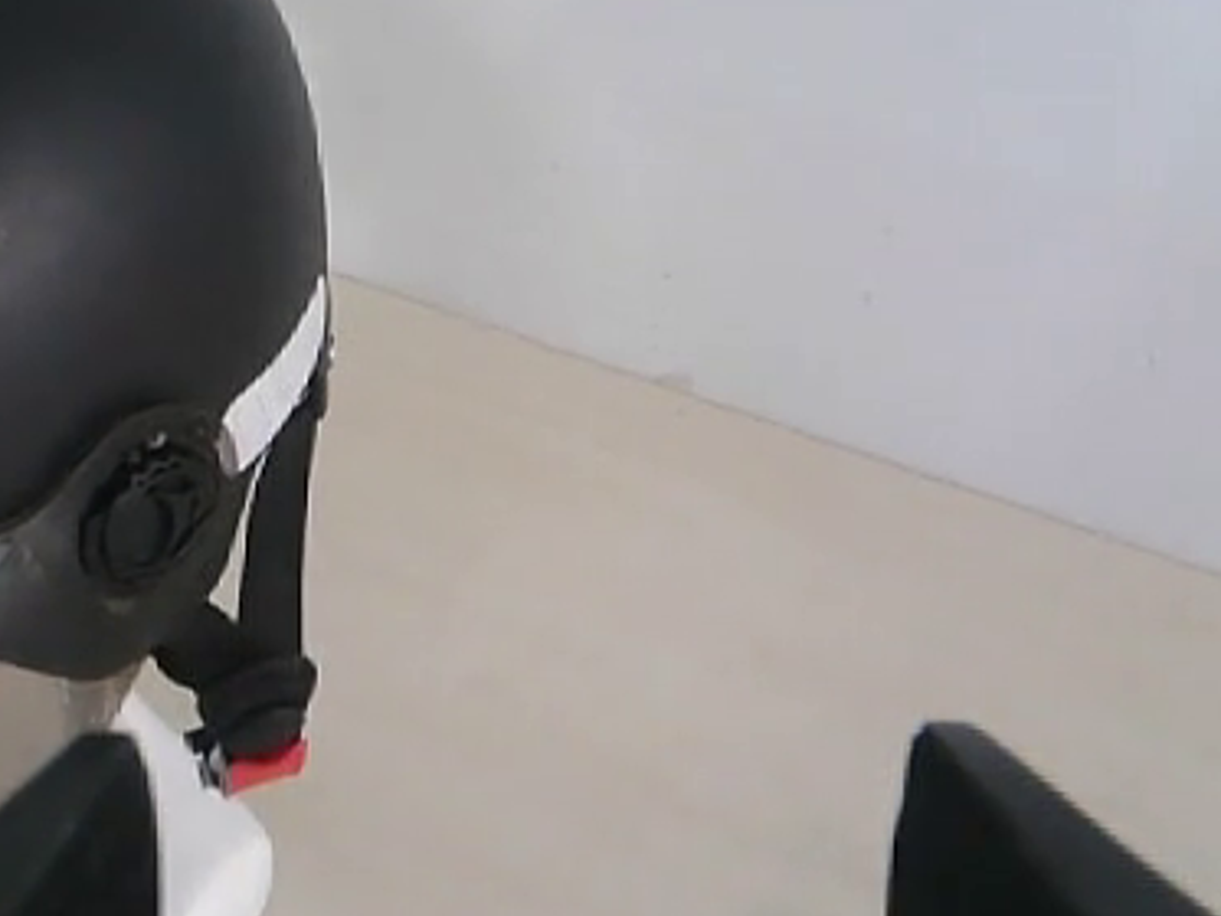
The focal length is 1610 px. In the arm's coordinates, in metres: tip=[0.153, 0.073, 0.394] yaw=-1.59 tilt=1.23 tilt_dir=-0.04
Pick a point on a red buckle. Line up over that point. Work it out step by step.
Red buckle: at (263, 767)
Where the gripper would land: below the picture
Error right in the picture ≈ -0.057 m
Error up in the picture ≈ 0.209 m
Picture right, in the arm's axes = (cos(yaw), sin(yaw)) = (cos(-1.59), sin(-1.59)) = (-0.019, -1.000)
Picture up, in the arm's axes = (-sin(yaw), cos(yaw)) = (1.000, -0.019)
Move = error right × picture right + error up × picture up = -0.057 × (-0.019, -1.000) + 0.209 × (1.000, -0.019) = (0.210, 0.053) m
Goal = tip + move = (0.153, 0.073) + (0.210, 0.053) = (0.363, 0.126) m
Distance to move = √(0.210² + 0.053²) = 0.217 m
Lined up to begin with (within 0.02 m)? 0.217 ≥ 0.02, so no
